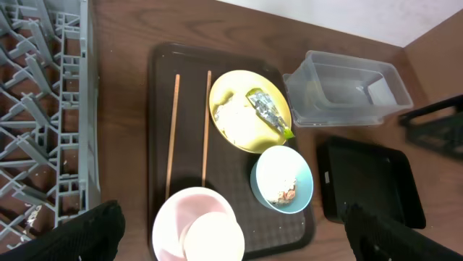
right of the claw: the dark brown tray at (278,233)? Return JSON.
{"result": true}

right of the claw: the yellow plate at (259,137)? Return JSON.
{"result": true}

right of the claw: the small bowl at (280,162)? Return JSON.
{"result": true}

